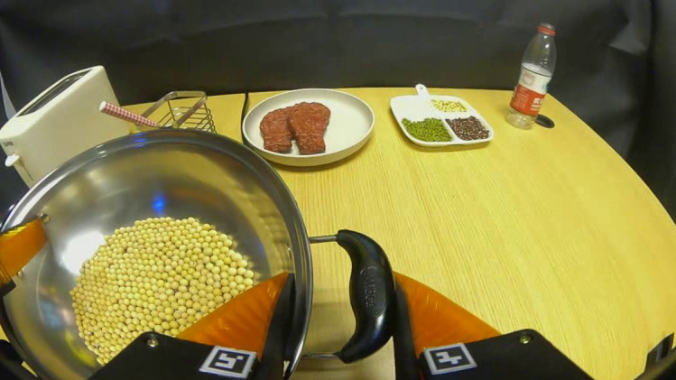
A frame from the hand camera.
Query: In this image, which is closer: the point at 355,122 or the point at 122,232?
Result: point at 122,232
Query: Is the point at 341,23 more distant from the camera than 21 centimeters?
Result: Yes.
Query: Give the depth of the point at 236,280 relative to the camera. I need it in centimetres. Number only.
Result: 19.0
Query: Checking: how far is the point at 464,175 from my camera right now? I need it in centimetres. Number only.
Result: 37.5
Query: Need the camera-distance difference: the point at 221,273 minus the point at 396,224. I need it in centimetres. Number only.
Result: -13.1
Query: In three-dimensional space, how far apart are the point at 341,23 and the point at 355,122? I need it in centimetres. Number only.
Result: 23.5
